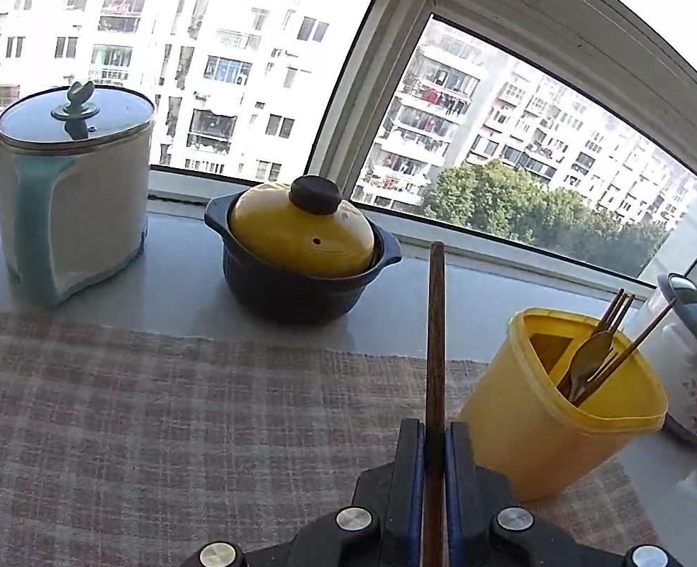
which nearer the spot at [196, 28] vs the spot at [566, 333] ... The spot at [566, 333].
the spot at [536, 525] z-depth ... 0.068 metres.
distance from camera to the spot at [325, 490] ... 0.298 metres.
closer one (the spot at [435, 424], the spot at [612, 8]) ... The spot at [435, 424].
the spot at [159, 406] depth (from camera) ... 0.308 metres.
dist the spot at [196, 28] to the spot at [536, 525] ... 0.552 metres.
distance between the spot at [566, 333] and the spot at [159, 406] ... 0.341 metres.
